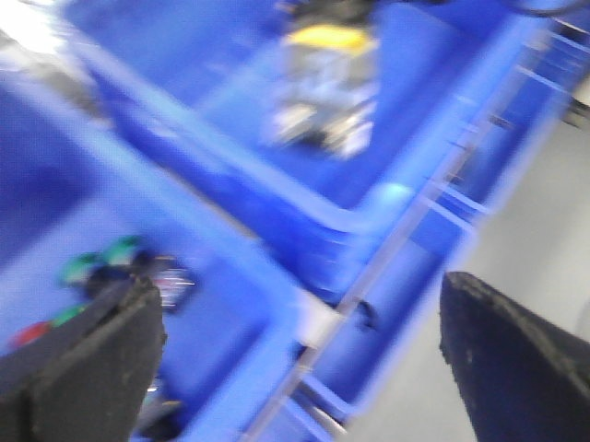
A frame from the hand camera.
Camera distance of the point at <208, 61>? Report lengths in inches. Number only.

21.7

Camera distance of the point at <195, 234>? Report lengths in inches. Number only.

12.0

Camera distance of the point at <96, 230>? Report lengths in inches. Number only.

17.8

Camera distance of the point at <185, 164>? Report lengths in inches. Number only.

14.7

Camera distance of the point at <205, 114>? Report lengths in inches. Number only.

20.6

